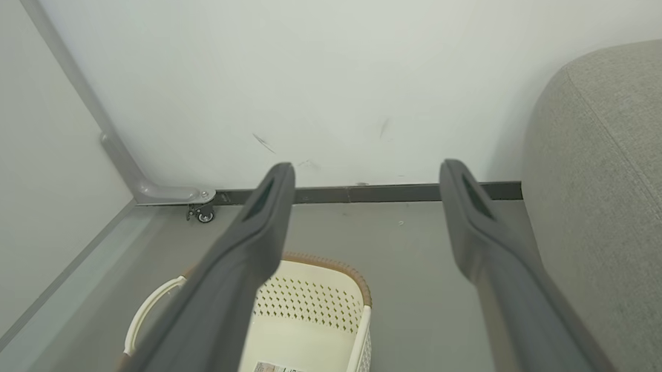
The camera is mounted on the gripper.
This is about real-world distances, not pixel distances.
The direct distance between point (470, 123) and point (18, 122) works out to 77 cm.
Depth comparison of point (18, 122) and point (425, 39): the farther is point (18, 122).
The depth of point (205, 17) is 59 cm.
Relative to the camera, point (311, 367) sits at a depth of 55 cm.
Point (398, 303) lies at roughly 60 cm from the camera.
